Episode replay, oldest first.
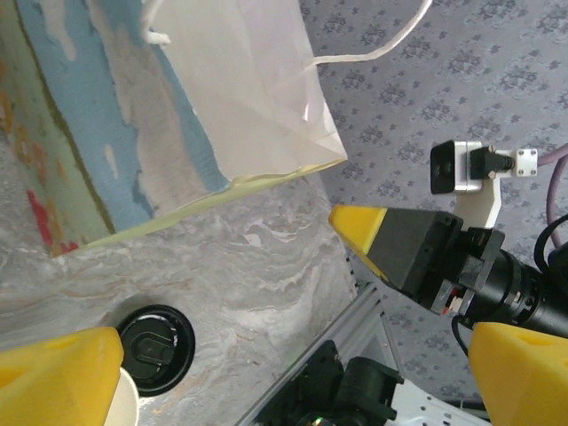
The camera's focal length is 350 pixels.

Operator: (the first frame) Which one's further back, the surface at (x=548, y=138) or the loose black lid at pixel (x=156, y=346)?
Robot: the surface at (x=548, y=138)
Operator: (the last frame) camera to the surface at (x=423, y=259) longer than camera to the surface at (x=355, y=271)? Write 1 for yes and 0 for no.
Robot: 0
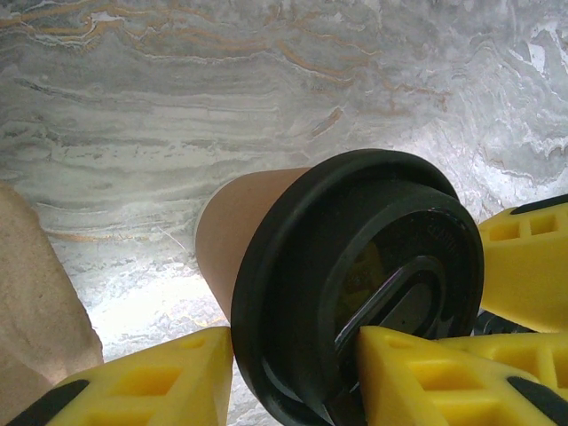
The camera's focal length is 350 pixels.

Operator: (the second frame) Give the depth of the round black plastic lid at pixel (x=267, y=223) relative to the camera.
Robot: ~0.090 meters
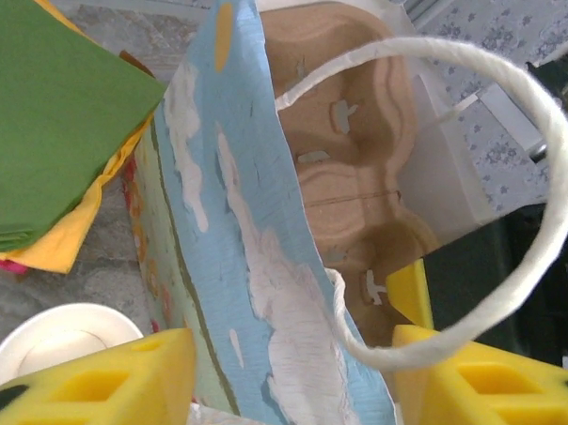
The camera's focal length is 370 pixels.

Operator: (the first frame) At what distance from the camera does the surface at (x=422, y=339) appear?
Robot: ~0.754 meters
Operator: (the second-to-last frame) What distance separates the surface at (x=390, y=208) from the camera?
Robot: ~0.085 meters
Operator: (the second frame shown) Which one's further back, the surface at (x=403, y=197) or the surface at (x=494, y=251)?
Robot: the surface at (x=494, y=251)
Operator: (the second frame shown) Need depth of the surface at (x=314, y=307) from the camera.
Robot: ~0.079 meters
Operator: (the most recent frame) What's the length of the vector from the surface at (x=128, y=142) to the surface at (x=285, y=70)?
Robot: ~0.178 meters
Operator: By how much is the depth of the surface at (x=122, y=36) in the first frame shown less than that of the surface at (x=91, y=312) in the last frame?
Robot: 0.074 meters
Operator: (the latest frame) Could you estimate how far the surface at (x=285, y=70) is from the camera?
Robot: ~0.199 meters
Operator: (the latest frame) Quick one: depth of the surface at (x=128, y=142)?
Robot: ~0.314 meters
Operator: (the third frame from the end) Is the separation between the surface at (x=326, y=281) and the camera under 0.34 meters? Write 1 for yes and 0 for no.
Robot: 0
